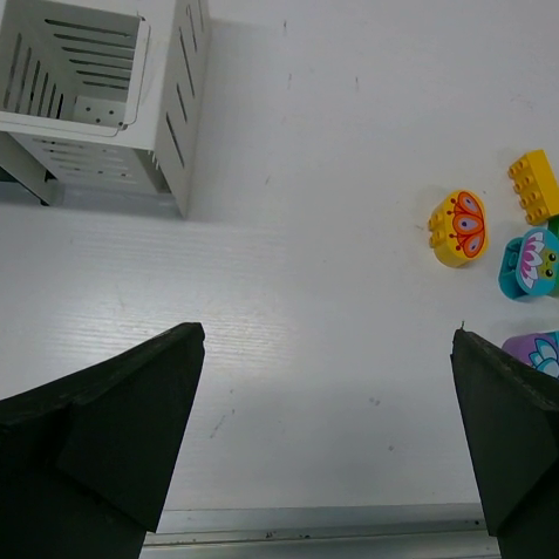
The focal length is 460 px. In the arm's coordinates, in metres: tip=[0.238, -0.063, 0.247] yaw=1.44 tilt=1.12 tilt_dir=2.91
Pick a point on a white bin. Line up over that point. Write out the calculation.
White bin: at (91, 82)
Going straight down, the gripper lands at: (281, 369)
Offset right in the image ≈ -0.154 m
Offset up in the image ≈ 0.210 m
Image right, in the arm's axes = (cos(yaw), sin(yaw)) = (cos(1.44), sin(1.44)) = (0.130, 0.991)
Image up, in the arm's axes = (-sin(yaw), cos(yaw)) = (-0.991, 0.130)
Move = offset right × image right + offset up × image up = -0.154 × (0.130, 0.991) + 0.210 × (-0.991, 0.130) = (-0.228, -0.125) m
Goal = tip + move = (0.238, -0.063) + (-0.228, -0.125) = (0.010, -0.188) m
Distance to move = √((-0.228)² + (-0.125)²) = 0.260 m
Lined up before moving (within 0.02 m)? 0.260 ≥ 0.02, so no
